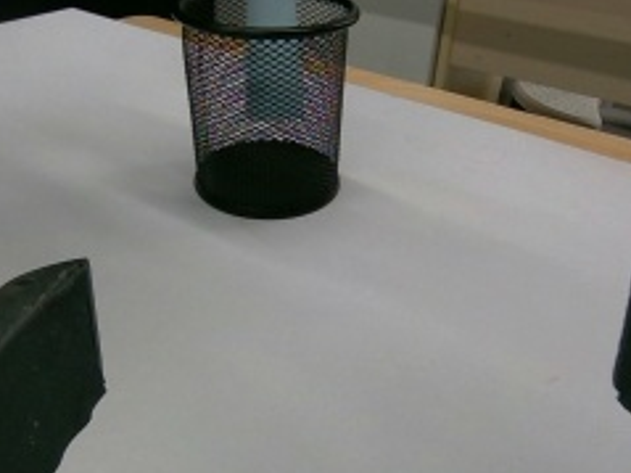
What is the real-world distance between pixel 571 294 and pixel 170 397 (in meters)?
0.18

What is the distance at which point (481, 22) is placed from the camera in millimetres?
1412

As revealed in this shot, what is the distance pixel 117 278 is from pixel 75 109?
0.21m

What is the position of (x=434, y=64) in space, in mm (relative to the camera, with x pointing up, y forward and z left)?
(446, 1502, -308)

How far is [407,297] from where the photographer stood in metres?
0.25

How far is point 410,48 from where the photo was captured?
150.3 cm

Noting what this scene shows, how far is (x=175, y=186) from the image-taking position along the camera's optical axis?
326 mm

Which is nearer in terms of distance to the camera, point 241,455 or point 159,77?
point 241,455

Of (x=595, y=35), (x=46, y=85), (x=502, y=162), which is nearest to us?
(x=502, y=162)

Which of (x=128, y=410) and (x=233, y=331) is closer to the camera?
(x=128, y=410)

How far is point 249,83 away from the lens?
262 mm

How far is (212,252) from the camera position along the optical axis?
0.28m

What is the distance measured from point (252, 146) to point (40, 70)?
292 mm

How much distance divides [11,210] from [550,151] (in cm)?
33.1

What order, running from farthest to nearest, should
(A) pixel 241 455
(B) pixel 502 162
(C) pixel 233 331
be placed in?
(B) pixel 502 162
(C) pixel 233 331
(A) pixel 241 455

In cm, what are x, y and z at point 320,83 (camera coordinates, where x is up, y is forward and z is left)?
(7.2, 27.3, -0.2)

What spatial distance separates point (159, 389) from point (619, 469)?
0.16 metres

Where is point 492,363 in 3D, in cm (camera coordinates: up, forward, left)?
(-4.9, 22.3, -6.8)

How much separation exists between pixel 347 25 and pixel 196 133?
9.4 cm

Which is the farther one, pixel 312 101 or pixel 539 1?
pixel 539 1

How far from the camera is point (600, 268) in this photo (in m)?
0.28

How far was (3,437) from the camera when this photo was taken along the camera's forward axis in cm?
6.3

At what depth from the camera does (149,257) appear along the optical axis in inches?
10.57
